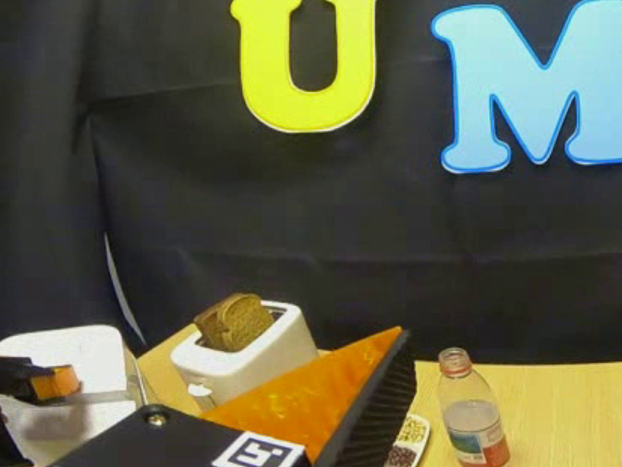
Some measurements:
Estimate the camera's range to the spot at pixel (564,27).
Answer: About 627 millimetres from the camera.
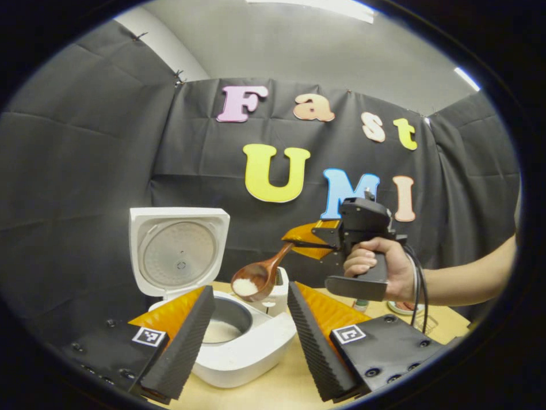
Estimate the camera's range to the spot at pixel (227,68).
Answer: About 1920 millimetres from the camera.
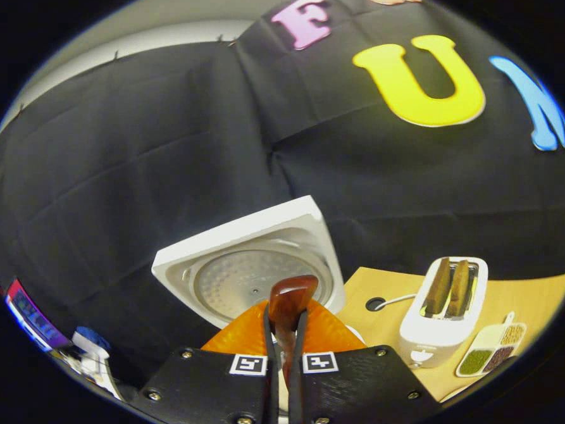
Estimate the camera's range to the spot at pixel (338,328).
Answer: About 98 millimetres from the camera.
